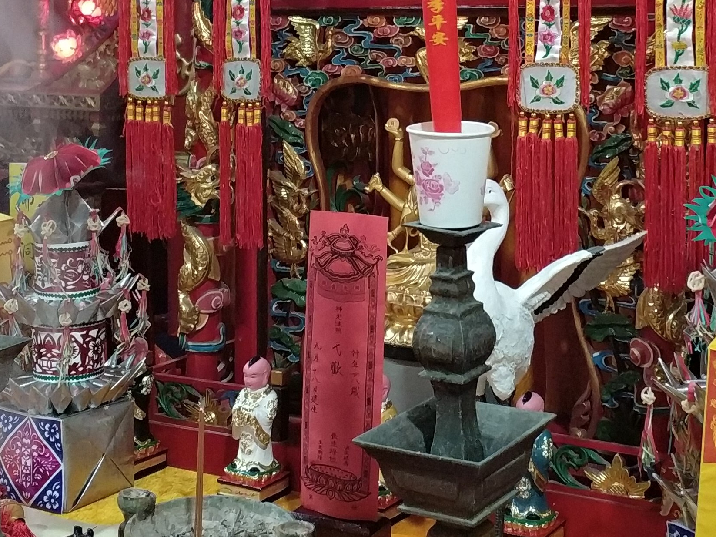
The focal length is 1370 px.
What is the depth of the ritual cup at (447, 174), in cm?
111.2
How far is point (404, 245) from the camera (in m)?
1.715
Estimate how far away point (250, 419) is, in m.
1.707
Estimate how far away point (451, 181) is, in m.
1.076
